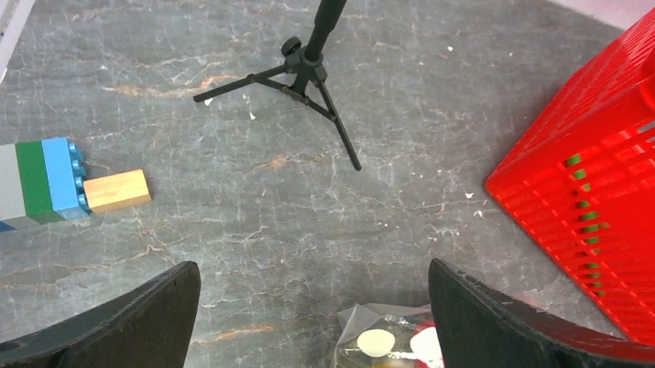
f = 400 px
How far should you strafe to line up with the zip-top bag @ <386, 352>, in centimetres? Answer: About 5.5 centimetres to the right, I think.
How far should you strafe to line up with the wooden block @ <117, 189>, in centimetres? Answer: About 17.1 centimetres to the left, I think.
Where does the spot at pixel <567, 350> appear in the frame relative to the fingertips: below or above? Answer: The spot at pixel <567, 350> appears below the fingertips in the frame.
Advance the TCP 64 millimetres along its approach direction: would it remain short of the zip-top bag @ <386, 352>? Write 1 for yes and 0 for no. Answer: 0
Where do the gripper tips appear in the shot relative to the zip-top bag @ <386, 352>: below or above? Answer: The gripper tips appear above the zip-top bag @ <386, 352> in the shot.
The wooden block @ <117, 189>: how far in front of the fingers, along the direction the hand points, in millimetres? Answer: 159 millimetres forward.
